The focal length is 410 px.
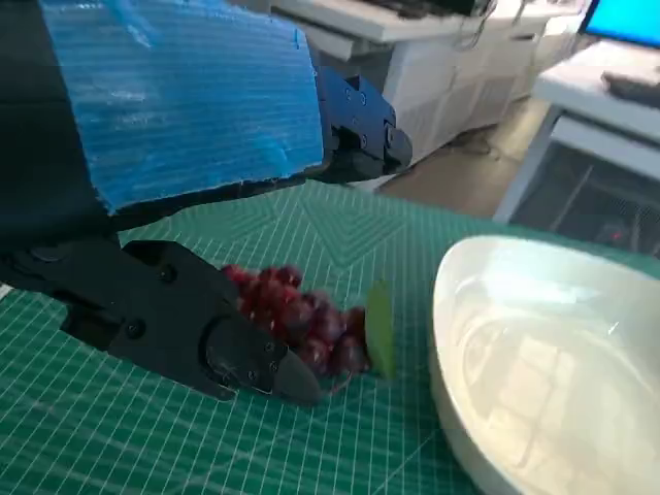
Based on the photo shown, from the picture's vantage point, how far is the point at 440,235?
0.44m

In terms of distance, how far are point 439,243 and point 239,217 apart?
0.682ft

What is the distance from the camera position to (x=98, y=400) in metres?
0.23

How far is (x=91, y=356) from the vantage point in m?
0.25

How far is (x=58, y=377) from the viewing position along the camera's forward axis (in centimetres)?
23.7

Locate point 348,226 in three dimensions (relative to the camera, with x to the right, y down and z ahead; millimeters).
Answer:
(20, -25, 420)

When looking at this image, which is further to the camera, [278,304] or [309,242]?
[309,242]

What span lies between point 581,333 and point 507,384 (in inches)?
4.24

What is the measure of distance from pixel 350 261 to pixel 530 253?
15.5 centimetres

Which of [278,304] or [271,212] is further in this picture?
[271,212]

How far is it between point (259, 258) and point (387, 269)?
11.7 cm

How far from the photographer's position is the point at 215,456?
0.22 meters

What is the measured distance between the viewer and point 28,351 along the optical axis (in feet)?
0.81

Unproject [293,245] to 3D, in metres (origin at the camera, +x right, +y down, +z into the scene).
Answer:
(-0.033, -0.004, 0.378)

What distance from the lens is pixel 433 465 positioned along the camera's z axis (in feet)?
0.78

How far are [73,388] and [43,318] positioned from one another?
63 millimetres

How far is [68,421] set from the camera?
0.721ft

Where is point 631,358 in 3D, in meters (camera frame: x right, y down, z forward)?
(0.250, 0.089, 0.330)

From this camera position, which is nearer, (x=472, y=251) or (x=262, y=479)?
(x=262, y=479)

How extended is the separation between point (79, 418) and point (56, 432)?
0.039 ft

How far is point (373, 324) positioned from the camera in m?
0.24
